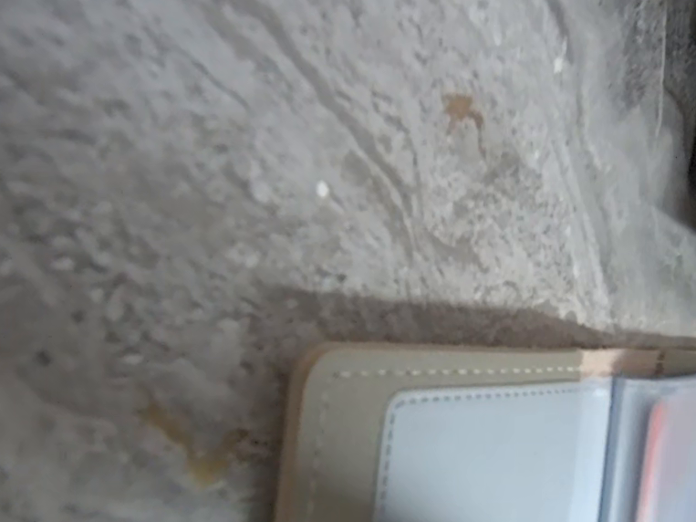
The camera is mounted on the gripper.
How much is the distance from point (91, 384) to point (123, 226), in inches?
0.6 in.
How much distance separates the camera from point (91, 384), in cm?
7.2 cm.
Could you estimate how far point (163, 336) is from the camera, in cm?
7.7 cm.
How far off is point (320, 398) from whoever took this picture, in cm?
8.2 cm.
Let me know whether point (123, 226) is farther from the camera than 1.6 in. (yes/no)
Yes.
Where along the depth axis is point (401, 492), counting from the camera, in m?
0.089 m.
